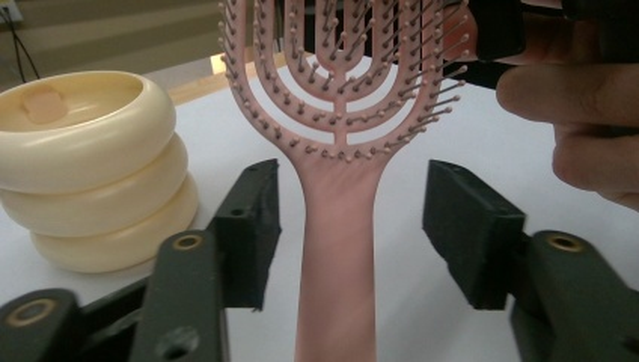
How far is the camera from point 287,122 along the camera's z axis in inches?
14.27

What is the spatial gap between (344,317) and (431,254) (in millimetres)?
132

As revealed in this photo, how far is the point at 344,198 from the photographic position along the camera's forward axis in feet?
0.363

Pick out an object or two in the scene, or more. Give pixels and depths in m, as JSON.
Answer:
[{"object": "handle", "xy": [336, 249], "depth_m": 0.110}]

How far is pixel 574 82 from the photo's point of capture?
0.340ft

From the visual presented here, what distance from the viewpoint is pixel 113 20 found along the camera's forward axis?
4.063 ft

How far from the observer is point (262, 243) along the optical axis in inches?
3.28

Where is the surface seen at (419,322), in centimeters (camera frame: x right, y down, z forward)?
(5.7, 7.9, 18.4)

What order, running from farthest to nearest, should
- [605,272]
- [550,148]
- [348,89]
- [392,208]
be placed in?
[550,148] > [392,208] > [348,89] > [605,272]

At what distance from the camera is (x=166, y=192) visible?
202 millimetres

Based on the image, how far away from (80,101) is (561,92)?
0.874ft

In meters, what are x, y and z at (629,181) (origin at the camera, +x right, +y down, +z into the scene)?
(0.095, 0.000, 0.099)

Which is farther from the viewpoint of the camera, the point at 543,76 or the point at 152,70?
the point at 152,70

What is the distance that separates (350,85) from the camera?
10.8 cm

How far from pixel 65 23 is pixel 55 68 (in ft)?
0.542

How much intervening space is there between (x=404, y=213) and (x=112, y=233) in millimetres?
197

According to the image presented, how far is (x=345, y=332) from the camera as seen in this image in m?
0.109

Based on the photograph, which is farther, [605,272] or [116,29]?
[116,29]
